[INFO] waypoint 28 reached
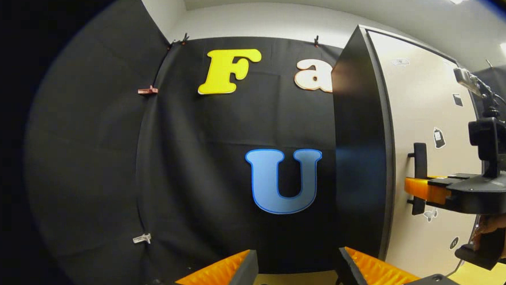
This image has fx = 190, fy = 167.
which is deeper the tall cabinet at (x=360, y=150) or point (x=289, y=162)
Looks like point (x=289, y=162).
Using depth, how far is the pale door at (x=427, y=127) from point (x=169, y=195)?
Looks like 92.4 cm.
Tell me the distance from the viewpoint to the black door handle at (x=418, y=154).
Estimated at 20.8 cm.
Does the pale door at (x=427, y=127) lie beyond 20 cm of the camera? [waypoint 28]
yep
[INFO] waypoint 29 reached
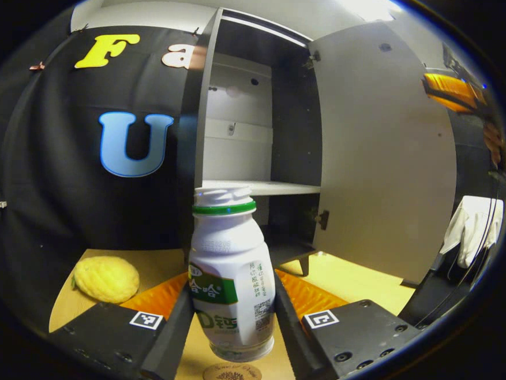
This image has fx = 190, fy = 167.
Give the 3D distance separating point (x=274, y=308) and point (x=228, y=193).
My estimate is 9.9 cm.
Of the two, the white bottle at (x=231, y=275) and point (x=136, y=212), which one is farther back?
I'd go with point (x=136, y=212).
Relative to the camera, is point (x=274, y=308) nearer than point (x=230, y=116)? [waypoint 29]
yep
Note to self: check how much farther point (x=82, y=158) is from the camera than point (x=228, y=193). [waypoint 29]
Point (x=82, y=158) is farther by 37.5 cm.
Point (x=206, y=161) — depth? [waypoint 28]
About 74.3 cm from the camera.
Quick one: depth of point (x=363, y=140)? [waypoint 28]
I'd estimate 36.7 cm.
